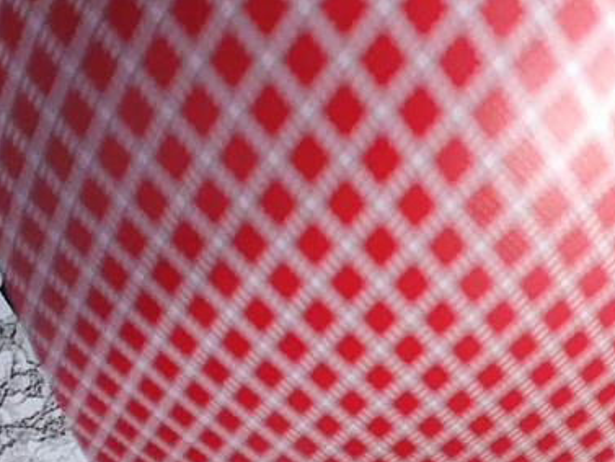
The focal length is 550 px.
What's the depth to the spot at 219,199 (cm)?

roughly 4.2 centimetres

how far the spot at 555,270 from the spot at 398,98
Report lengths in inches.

roughly 0.7 inches

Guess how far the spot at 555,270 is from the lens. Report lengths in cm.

roughly 4.0 centimetres

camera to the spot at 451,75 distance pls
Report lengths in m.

roughly 0.035 metres

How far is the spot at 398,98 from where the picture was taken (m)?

roughly 0.036 metres

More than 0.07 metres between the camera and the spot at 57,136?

nope

